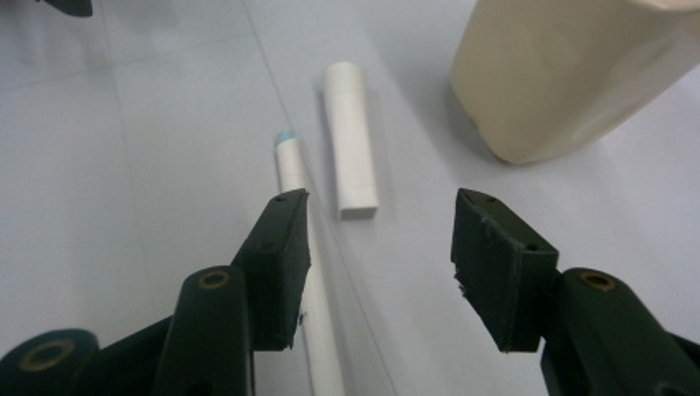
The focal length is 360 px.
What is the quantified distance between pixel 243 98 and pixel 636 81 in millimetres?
196

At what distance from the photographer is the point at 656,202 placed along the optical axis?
0.666ft

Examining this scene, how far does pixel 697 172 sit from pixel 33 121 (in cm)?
39.1

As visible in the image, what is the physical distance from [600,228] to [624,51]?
0.106m

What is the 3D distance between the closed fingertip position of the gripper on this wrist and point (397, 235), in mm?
77

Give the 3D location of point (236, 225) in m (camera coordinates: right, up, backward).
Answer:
(-0.059, -0.015, -0.187)

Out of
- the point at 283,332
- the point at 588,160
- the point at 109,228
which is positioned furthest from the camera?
the point at 588,160

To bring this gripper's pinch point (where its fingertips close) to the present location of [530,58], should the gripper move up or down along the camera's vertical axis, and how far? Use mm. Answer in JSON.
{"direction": "up", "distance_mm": 65}

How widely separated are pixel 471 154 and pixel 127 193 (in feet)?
0.632

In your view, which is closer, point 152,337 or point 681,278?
point 152,337

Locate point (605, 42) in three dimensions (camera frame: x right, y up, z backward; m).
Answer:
(0.089, 0.054, -0.124)

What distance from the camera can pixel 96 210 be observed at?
0.188 meters

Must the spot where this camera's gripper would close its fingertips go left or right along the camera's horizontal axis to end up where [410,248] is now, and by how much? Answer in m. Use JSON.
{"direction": "right", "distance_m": 0.022}

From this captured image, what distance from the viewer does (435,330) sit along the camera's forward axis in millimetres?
169

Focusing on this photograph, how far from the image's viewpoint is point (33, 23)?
23.3cm

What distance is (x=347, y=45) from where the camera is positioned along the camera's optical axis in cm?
24.1

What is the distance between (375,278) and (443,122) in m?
0.104

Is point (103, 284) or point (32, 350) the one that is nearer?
point (32, 350)

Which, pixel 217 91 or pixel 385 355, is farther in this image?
pixel 217 91

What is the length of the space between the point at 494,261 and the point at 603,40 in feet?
0.325

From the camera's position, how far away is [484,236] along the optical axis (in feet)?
0.276

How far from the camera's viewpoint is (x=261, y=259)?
0.236ft

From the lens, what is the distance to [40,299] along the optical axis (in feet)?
0.551

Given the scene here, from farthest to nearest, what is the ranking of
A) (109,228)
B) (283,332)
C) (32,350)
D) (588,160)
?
(588,160) → (109,228) → (283,332) → (32,350)

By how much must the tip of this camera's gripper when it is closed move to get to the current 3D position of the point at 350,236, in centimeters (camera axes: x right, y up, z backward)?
(-0.8, -1.4, -7.3)

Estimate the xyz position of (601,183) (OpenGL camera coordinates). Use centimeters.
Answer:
(14.6, 0.8, -20.6)

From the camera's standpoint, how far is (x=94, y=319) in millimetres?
165
